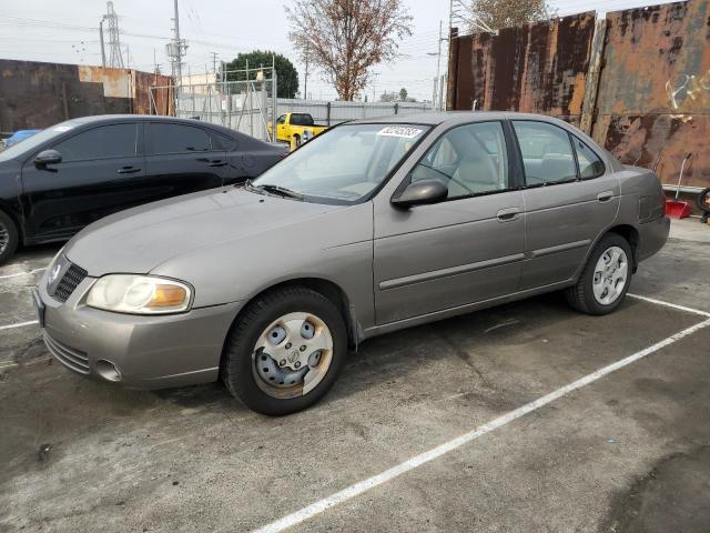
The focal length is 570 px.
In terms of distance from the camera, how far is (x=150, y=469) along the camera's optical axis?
8.64 feet

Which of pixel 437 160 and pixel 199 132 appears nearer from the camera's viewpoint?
pixel 437 160

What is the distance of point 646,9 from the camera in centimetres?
870

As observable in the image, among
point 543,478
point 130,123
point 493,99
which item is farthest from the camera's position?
point 493,99

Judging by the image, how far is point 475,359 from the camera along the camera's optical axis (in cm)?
383

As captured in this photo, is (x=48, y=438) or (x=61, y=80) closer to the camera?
(x=48, y=438)

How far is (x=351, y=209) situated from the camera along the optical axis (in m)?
3.21

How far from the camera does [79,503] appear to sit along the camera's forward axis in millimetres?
2400

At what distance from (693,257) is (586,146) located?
3.13 m

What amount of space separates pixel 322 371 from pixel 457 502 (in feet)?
3.43

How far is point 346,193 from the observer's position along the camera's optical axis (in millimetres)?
3436

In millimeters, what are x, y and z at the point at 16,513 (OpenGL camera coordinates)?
(-1393, -1014, -2336)

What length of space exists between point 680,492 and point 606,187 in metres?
2.56

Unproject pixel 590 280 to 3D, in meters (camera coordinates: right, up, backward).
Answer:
(1.86, -0.11, -4.48)

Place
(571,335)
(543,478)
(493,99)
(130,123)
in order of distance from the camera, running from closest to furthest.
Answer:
(543,478)
(571,335)
(130,123)
(493,99)

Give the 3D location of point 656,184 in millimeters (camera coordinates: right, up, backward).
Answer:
(2575, 697, -4859)

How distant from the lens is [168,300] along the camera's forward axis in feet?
8.79

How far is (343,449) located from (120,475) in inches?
40.7

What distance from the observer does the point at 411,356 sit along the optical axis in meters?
3.86

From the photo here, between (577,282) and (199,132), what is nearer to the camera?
(577,282)

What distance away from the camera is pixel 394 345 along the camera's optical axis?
13.3 ft

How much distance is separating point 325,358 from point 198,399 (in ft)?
2.63

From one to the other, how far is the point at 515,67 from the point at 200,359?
9.52 m
